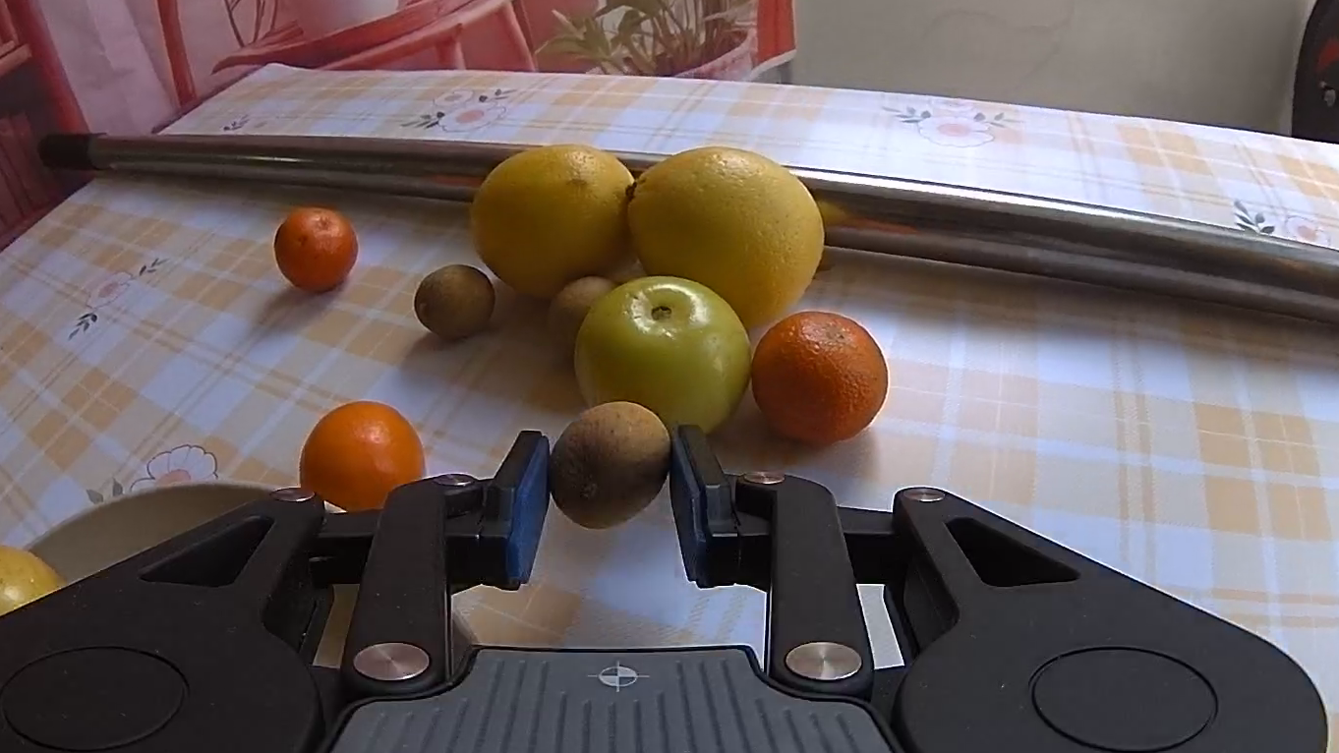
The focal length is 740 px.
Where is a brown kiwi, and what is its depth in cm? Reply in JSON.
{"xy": [612, 454], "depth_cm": 12.6}
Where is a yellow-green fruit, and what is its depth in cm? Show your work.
Position in the image: (727, 219)
Opposite edges: (639, 177), (814, 273)
Apparent span = √((814 - 639)² + (273 - 177)²) = 200 px
Actual span ≈ 6.2 cm
Depth = focal length × actual span / apparent span = 740 × 6.2 / 200 = 22.9 cm
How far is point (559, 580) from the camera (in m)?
0.177
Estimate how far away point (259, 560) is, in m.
0.071
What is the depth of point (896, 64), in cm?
124.0
